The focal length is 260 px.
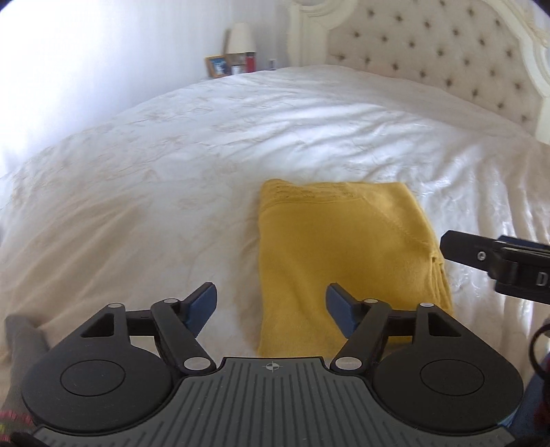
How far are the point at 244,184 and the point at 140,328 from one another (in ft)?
1.05

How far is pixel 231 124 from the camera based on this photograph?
543mm

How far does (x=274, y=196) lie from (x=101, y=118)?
1.30 meters

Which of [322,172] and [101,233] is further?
[322,172]

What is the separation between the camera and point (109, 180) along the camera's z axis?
1.287 ft

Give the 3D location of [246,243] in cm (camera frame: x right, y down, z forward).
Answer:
(-2.9, 1.7, 29.8)

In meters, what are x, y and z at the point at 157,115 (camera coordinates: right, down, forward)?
(-0.314, -0.310, 0.601)

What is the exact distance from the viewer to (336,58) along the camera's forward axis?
1214 millimetres

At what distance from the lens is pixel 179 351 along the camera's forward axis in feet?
0.21

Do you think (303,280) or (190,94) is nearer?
(303,280)

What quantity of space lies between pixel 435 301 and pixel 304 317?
0.457 ft

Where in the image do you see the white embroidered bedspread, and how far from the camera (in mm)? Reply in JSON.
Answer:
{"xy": [193, 144], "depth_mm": 478}

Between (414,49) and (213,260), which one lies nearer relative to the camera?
(213,260)

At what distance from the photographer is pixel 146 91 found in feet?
4.01

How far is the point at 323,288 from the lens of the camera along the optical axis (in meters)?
0.23

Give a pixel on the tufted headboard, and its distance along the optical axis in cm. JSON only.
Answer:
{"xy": [443, 51], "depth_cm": 82.8}

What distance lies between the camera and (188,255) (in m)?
0.27

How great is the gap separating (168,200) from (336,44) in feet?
4.59

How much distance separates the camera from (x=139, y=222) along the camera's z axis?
31.0 cm
